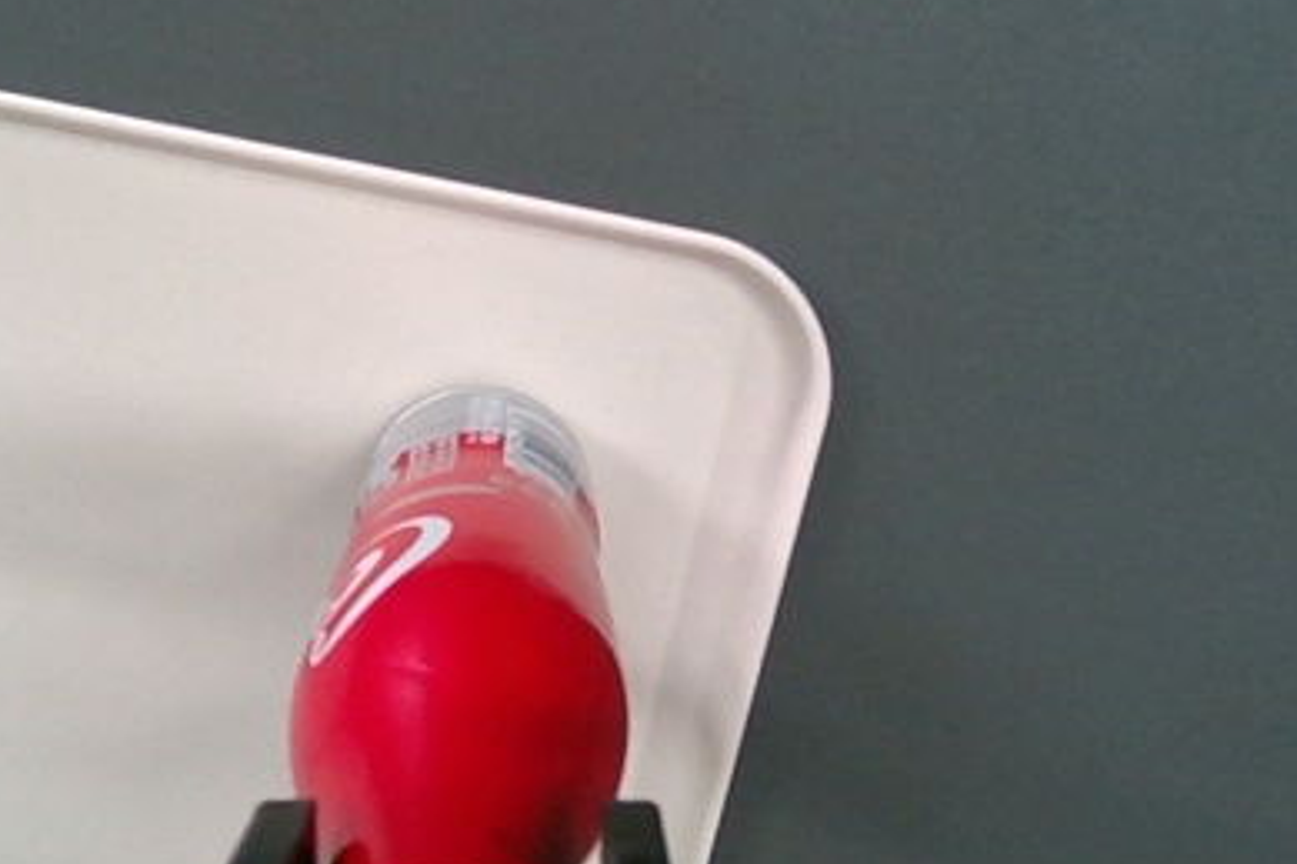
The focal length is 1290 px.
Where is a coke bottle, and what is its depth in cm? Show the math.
Position in the image: (458, 692)
Opposite edges: (311, 808), (605, 808)
Apparent size = 605 - 311 = 294 px
Physical size ≈ 3.2 cm
Depth = focal length · physical size / apparent size = 1290 · 3.2 / 294 = 14.0 cm
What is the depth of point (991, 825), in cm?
31.2
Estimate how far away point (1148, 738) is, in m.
0.305
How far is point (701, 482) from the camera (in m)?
0.291
